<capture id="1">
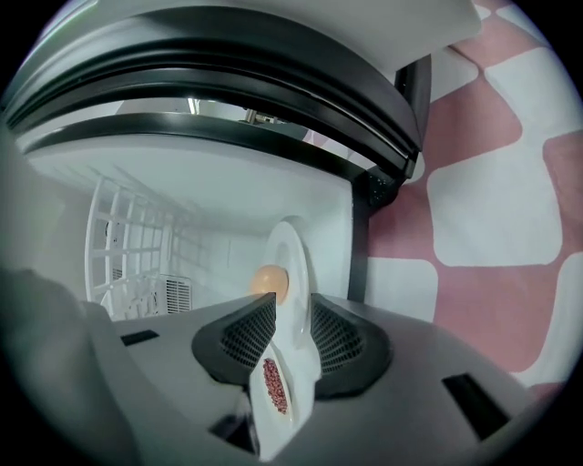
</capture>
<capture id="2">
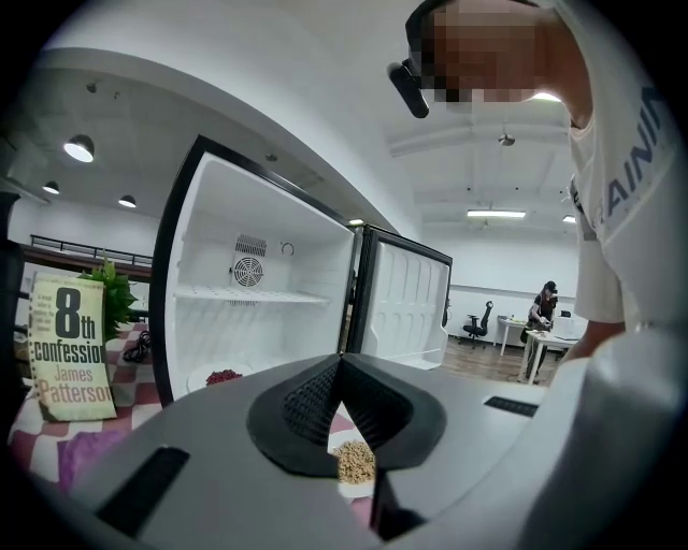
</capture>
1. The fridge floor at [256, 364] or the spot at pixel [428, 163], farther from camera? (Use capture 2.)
the spot at pixel [428, 163]
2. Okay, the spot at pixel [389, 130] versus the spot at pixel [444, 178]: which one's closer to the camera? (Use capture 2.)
the spot at pixel [389, 130]
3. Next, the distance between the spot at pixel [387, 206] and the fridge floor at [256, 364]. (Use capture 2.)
2714 mm
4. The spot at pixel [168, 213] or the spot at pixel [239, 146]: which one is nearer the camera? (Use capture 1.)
the spot at pixel [239, 146]
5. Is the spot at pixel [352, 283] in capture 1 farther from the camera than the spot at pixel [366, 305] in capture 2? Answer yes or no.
no
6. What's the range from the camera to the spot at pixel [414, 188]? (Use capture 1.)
92 mm
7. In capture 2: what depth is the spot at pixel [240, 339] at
407 mm
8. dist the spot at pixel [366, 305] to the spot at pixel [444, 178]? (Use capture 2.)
3726 mm
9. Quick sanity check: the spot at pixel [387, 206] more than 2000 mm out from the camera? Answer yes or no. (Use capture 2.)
yes
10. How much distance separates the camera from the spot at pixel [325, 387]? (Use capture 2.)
84 mm
